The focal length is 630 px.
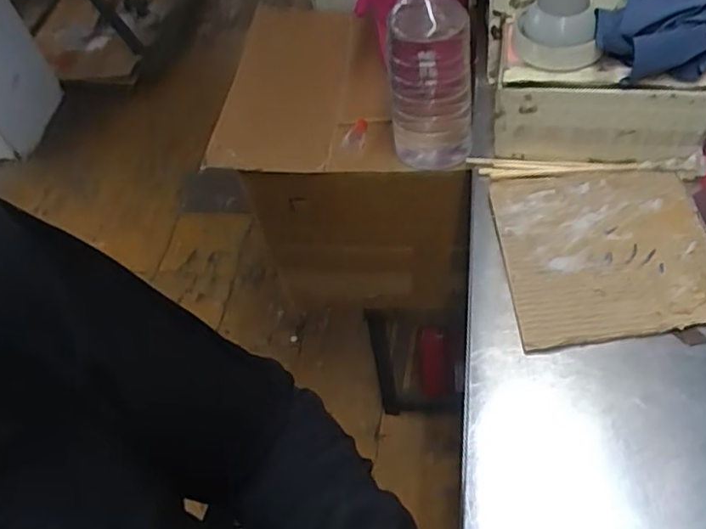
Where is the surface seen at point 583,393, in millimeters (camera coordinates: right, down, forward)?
(170, 95, 446)

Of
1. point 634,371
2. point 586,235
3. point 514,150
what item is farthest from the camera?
point 514,150

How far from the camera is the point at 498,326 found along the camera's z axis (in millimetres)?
497

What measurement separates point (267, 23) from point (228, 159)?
223 millimetres

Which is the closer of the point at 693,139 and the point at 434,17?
the point at 693,139

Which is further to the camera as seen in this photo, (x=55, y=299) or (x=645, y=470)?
(x=645, y=470)

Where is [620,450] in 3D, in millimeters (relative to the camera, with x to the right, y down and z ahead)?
(186, 130, 416)

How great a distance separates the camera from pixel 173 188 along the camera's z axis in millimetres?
1958

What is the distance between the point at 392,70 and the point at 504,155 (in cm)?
17.2

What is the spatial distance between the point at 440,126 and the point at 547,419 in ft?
1.256

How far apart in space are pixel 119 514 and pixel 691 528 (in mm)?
346

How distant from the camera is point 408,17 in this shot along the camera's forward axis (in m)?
0.675

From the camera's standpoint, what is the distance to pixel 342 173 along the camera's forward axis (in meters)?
0.777

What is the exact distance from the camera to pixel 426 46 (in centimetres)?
64.6

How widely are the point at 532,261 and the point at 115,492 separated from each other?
0.394 meters

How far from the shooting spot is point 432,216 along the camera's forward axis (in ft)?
2.616

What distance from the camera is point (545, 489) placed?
1.342ft

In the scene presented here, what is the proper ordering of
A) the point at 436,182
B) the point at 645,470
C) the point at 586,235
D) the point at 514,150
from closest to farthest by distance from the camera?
the point at 645,470 < the point at 586,235 < the point at 514,150 < the point at 436,182

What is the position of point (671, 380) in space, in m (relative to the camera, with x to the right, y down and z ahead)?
(0.236, 0.086, 0.442)

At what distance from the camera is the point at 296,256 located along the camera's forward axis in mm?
923

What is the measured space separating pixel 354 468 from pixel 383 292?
2.017 ft

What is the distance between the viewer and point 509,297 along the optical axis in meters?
0.511

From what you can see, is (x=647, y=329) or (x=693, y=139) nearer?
(x=647, y=329)
